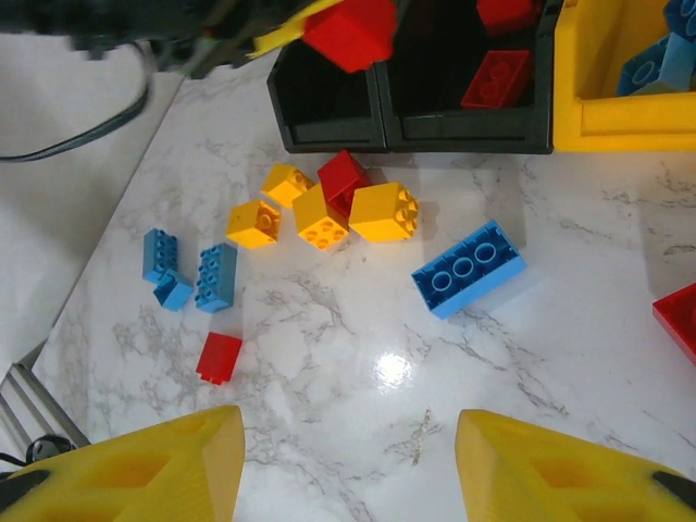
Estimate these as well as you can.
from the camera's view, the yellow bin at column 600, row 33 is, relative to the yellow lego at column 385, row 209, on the right.
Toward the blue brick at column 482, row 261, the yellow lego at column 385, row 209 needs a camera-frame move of 5.5 cm right, 3.8 cm down and 4.6 cm back.
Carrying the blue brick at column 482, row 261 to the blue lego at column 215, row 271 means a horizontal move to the left in the frame.
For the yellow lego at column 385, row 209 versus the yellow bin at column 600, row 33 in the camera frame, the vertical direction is down.
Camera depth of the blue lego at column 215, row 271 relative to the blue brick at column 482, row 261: farther.
